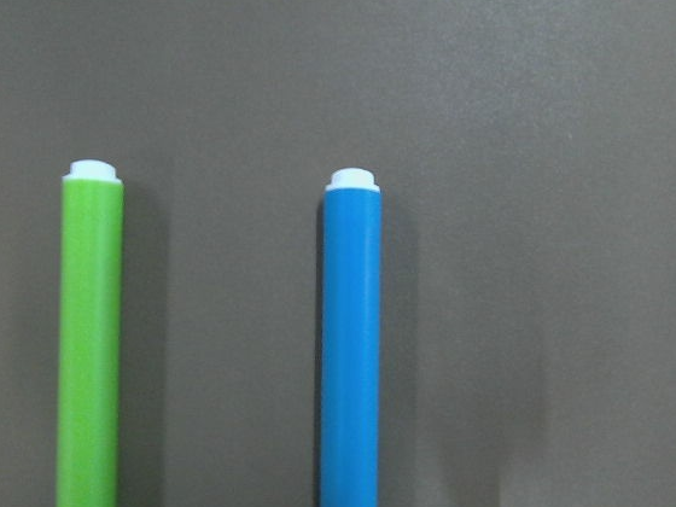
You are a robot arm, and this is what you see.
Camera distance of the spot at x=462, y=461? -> 0.16 m
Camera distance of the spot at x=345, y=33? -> 0.16 m
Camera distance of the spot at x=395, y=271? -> 0.16 m
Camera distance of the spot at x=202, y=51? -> 0.16 m
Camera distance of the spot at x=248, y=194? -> 0.16 m
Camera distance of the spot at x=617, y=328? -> 0.16 m
